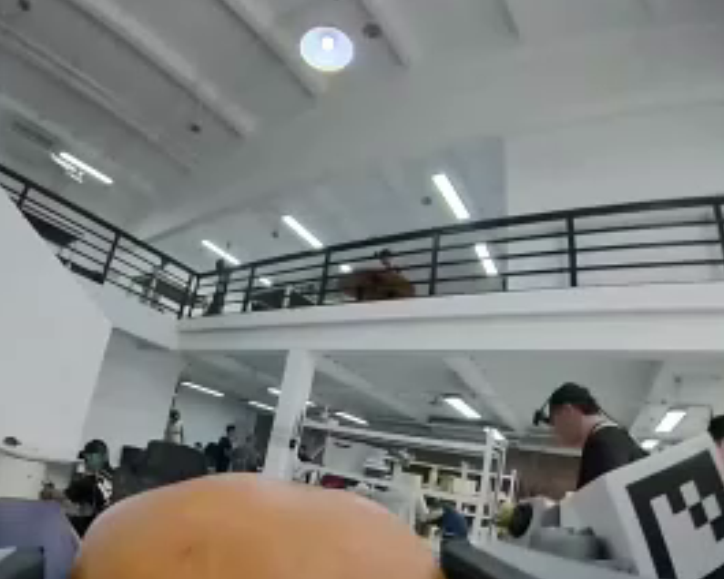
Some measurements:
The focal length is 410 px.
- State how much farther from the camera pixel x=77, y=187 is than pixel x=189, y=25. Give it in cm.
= 197
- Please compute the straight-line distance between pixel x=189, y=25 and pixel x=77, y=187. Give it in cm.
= 394
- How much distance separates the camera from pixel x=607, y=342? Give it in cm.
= 298
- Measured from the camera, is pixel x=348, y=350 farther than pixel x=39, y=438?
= Yep
